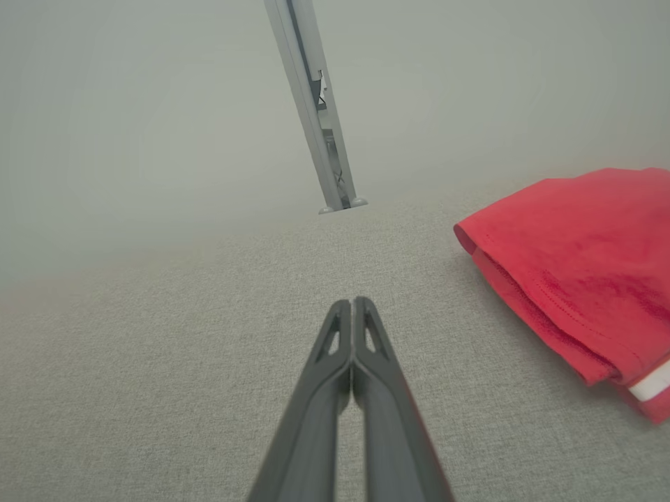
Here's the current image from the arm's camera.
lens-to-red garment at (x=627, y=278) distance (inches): 8
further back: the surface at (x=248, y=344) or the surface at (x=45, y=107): surface at (x=45, y=107)
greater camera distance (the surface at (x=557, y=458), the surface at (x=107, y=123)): surface at (x=107, y=123)
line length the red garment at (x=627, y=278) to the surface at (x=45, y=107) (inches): 37
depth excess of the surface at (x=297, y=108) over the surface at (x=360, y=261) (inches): 14
